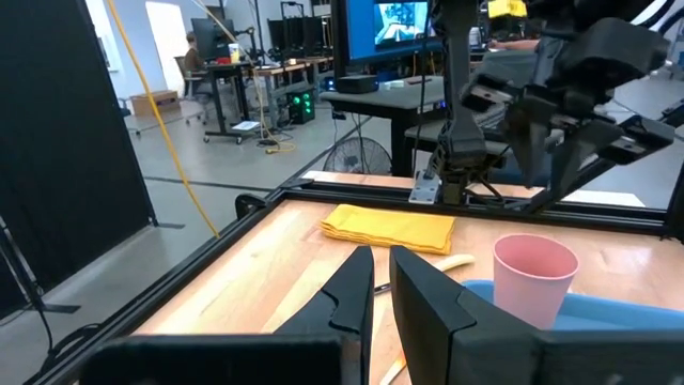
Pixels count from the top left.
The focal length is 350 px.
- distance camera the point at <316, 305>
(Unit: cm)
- 6.9 cm
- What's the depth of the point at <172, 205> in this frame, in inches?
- 113.9 in
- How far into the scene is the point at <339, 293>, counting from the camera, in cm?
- 7.3 cm
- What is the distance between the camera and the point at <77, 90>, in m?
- 2.034 m
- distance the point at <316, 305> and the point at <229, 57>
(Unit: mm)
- 4878 mm
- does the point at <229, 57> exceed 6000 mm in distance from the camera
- No
